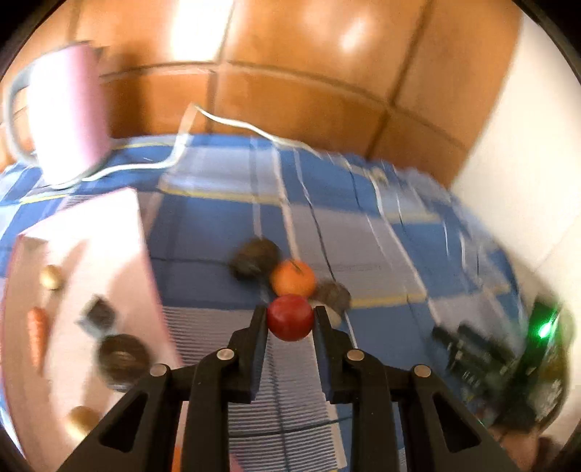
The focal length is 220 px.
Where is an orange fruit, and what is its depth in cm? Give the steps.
Pixel: (292, 278)
Edge pixels: (270, 276), (317, 280)
Size in the image = sqrt((317 - 270)^2 + (280 - 276)^2) = 47 px
True size ≈ 4.1 cm
Depth = focal length * true size / size in the image = 220 * 4.1 / 47 = 19.2 cm
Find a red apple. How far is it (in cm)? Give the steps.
Pixel: (289, 317)
Edge pixels: (267, 318), (313, 318)
Size in the image = 313 - 267 = 46 px
True size ≈ 2.3 cm
Depth = focal length * true size / size in the image = 220 * 2.3 / 46 = 11.0 cm
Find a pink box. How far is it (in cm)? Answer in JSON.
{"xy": [109, 247], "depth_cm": 17.9}
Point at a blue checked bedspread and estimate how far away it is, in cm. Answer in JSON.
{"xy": [225, 225], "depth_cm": 24.8}
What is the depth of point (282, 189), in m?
0.323
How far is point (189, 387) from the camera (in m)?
0.061
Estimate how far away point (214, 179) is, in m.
0.300
